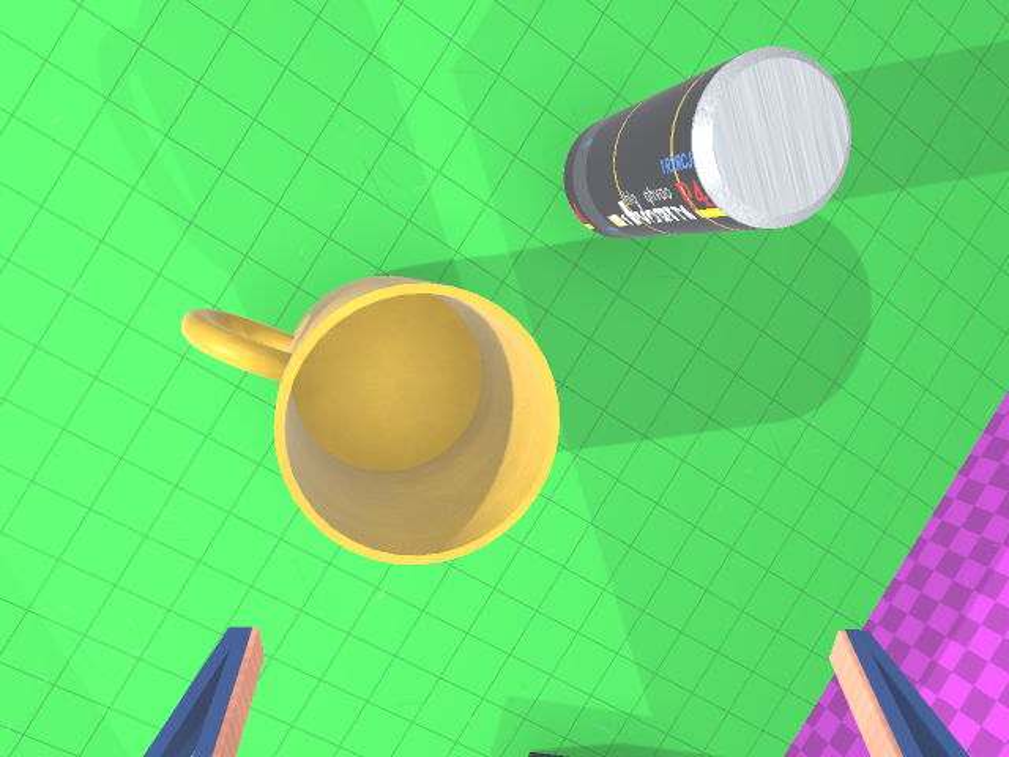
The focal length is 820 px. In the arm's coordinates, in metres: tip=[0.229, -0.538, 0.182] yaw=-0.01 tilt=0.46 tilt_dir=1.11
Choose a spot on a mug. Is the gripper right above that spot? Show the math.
Mug: at (401, 413)
Going straight down, the gripper lands at: (392, 393)
Gap right in the picture: about 0.004 m
Gap up in the picture: about -0.009 m
Picture right, in the arm's axes = (cos(yaw), sin(yaw)) = (cos(-0.01), sin(-0.01)) = (1.000, -0.010)
Picture up, in the arm's axes = (-sin(yaw), cos(yaw)) = (0.010, 1.000)
Move = gap right * picture right + gap up * picture up = 0.004 * (1.000, -0.010) + (-0.009) * (0.010, 1.000) = (0.004, -0.009) m
Goal = tip + move = (0.229, -0.538) + (0.004, -0.009) = (0.233, -0.547) m
Distance to move = sqrt(0.004^2 + (-0.009)^2) = 0.010 m
Lined up (within 0.02 m)? 0.010 < 0.02, so yes
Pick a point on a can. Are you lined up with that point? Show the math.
Can: at (716, 152)
Going straight down, the gripper lands at: (392, 393)
Gap right in the picture: about 0.081 m
Gap up in the picture: about 0.090 m
Picture right, in the arm's axes = (cos(yaw), sin(yaw)) = (cos(-0.01), sin(-0.01)) = (1.000, -0.010)
Picture up, in the arm's axes = (-sin(yaw), cos(yaw)) = (0.010, 1.000)
Move = gap right * picture right + gap up * picture up = 0.081 * (1.000, -0.010) + 0.090 * (0.010, 1.000) = (0.082, 0.089) m
Goal = tip + move = (0.229, -0.538) + (0.082, 0.089) = (0.311, -0.449) m
Distance to move = sqrt(0.082^2 + 0.089^2) = 0.121 m
Lined up (within 0.02 m)? 0.121 >= 0.02, so no
